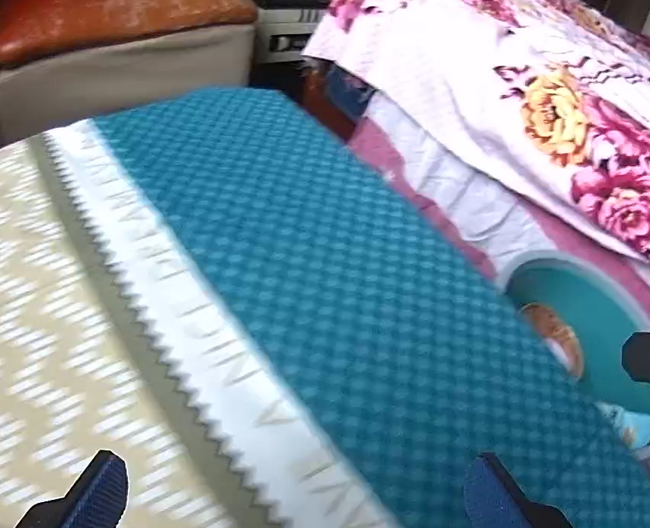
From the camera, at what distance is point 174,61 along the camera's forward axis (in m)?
1.006

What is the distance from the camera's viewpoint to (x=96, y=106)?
96.1 cm

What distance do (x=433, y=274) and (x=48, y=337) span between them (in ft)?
0.806

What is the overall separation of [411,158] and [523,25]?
0.978 ft

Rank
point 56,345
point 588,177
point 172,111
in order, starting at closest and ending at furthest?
point 56,345
point 172,111
point 588,177

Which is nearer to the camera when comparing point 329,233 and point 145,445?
point 145,445

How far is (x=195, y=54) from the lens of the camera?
1.029m

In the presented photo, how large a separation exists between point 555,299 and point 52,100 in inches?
40.63

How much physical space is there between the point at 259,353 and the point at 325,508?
3.54 inches

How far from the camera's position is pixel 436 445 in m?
0.227

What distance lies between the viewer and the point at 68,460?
0.181 m

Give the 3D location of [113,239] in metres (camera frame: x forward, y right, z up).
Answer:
(0.279, -0.135, 0.019)

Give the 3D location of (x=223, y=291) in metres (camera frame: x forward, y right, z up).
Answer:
(0.270, -0.059, -0.015)

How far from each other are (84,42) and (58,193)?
762 mm

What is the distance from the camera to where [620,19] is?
117.48 inches

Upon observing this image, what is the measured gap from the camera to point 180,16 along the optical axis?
3.098 feet

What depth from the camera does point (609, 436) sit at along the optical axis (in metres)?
0.254

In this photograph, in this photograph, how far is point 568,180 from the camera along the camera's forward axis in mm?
496

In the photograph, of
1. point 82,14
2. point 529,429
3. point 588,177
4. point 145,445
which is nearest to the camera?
point 145,445

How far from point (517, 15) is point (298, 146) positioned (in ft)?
1.703

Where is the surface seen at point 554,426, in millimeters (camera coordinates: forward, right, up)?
(250, 143, -94)

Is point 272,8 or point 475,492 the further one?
point 272,8
